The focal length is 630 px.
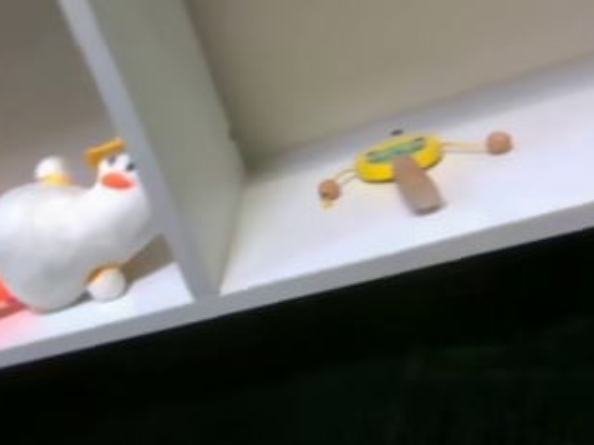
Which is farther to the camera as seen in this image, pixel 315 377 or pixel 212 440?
pixel 315 377

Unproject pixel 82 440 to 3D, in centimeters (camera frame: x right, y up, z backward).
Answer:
(-14.1, -14.4, -38.8)

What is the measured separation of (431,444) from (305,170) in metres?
0.209

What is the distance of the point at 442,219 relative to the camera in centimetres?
32.2

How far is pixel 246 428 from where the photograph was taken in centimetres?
35.5

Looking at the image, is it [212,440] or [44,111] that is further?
[44,111]

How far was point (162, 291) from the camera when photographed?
13.39 inches

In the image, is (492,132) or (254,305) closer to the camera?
(254,305)

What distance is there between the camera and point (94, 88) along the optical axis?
0.446 m

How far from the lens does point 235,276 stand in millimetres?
335

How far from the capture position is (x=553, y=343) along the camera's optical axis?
35.0 cm

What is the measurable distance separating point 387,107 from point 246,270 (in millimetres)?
213

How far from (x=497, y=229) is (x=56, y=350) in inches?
9.41

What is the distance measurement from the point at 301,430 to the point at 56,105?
29.0 centimetres

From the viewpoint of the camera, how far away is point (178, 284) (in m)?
0.341

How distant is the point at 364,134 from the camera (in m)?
0.476

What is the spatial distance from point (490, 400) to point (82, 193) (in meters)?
0.247

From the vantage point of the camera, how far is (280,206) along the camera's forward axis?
1.326 ft

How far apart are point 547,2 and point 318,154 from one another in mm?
183

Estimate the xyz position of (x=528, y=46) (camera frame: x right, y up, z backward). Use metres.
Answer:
(0.160, 0.123, -0.474)

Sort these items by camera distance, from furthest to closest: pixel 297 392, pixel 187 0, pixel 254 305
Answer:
pixel 187 0
pixel 297 392
pixel 254 305

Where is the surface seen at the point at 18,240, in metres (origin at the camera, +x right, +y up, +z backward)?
(-0.159, -0.010, -0.339)

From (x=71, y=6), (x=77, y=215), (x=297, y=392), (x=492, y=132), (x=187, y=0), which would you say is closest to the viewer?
(x=71, y=6)
